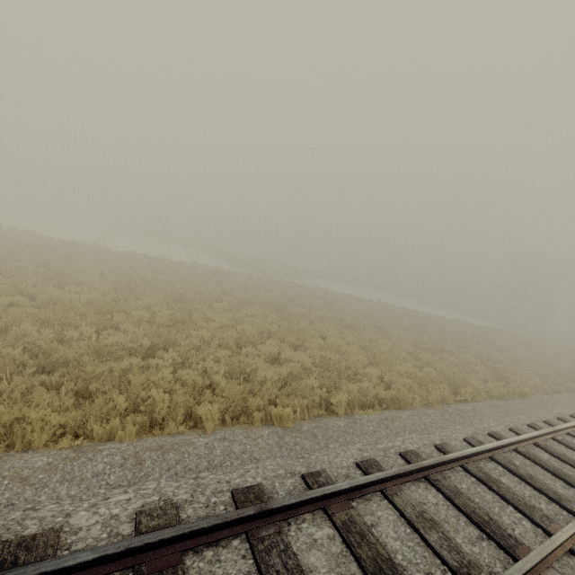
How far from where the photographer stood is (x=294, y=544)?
322 centimetres

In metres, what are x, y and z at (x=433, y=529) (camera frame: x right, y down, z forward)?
(1.93, 3.19, 3.79)

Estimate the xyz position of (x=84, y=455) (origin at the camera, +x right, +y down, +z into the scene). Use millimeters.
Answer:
(-2740, 2266, 3889)

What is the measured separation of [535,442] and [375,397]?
12.4 ft

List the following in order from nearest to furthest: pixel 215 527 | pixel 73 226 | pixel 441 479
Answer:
pixel 215 527, pixel 441 479, pixel 73 226

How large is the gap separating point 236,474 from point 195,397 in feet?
8.03

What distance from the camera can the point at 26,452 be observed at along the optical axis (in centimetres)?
388

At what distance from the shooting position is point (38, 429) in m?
4.13

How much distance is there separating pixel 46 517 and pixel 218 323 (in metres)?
8.21

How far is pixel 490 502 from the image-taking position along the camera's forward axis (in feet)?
15.3

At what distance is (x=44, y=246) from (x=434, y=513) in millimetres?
21783

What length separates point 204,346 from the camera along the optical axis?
29.6ft

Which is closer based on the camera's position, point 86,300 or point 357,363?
point 357,363

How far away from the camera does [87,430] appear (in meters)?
4.64

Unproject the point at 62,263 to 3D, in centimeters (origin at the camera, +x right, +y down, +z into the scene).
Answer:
(-1139, -121, 1455)

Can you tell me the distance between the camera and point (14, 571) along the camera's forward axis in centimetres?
225

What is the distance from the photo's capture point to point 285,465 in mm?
4395

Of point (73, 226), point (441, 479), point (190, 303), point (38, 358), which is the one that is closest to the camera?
point (441, 479)

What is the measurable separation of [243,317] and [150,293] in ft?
14.8

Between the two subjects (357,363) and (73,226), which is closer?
(357,363)

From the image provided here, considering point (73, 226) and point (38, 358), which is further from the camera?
point (73, 226)

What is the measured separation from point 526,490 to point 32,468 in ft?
25.3
